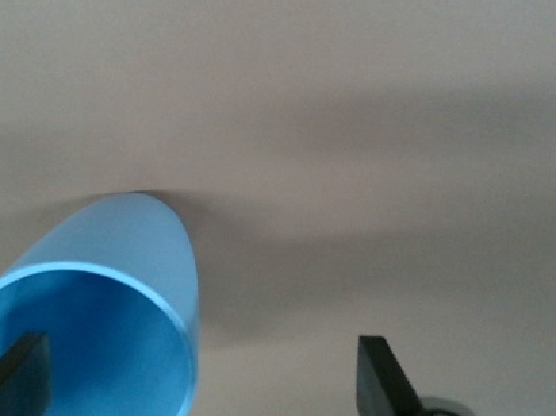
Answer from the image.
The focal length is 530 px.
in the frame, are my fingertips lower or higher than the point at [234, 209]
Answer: lower
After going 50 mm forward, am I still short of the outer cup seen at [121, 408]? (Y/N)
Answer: N
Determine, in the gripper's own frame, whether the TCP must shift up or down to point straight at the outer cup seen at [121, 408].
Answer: down
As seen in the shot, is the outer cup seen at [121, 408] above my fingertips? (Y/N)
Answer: N
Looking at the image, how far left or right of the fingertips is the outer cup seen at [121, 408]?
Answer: 1.4 in left
